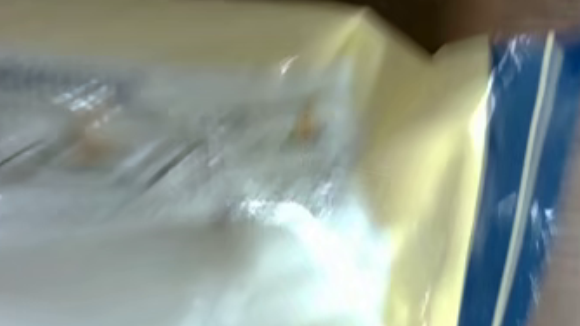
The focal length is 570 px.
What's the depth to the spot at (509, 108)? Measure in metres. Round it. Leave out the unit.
0.09
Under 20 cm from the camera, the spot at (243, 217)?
yes
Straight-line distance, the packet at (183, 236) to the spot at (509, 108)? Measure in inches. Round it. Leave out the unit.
3
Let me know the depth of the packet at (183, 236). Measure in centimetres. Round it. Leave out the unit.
12
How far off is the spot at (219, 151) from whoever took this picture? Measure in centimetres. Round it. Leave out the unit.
11
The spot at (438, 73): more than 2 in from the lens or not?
yes
